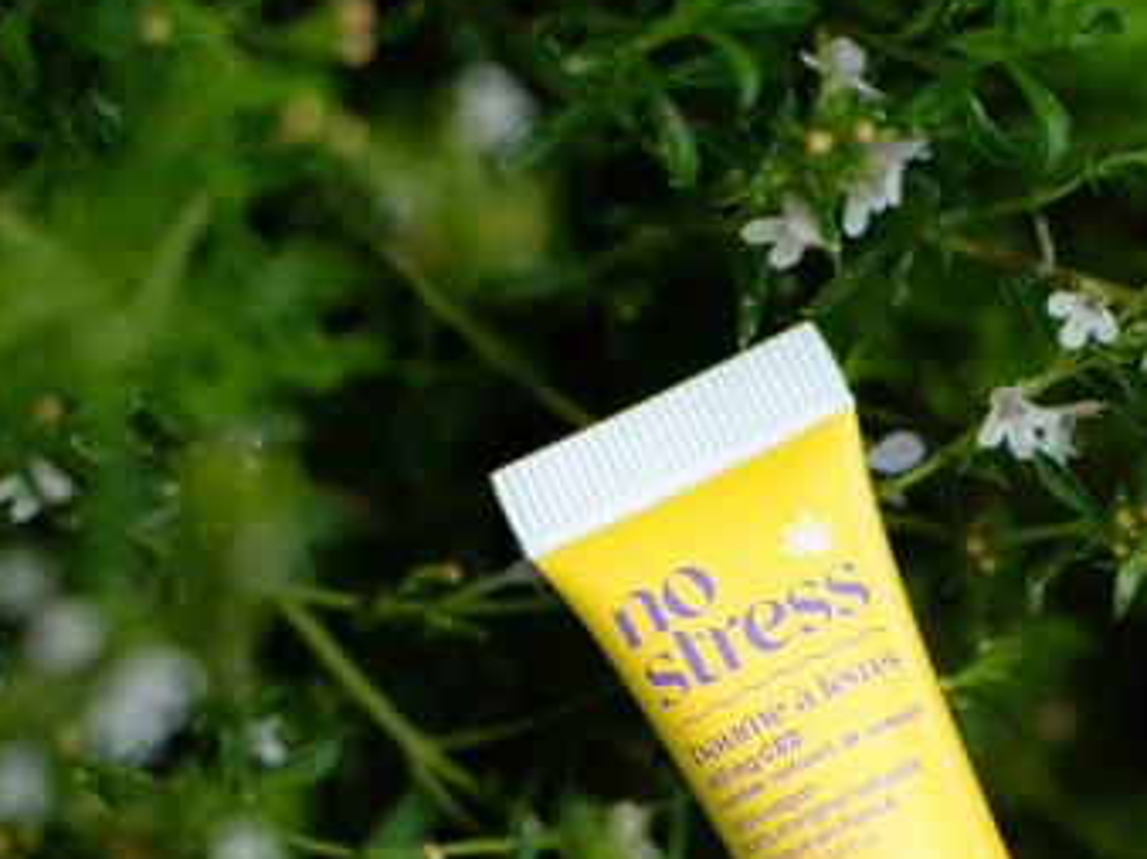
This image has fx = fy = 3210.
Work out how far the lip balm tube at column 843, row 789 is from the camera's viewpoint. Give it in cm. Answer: 22.5 cm
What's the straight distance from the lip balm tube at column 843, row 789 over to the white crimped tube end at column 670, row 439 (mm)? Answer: 27 mm
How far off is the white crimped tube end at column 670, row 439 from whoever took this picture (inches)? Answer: 8.8 in
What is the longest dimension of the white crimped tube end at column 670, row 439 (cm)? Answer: 2.5 cm
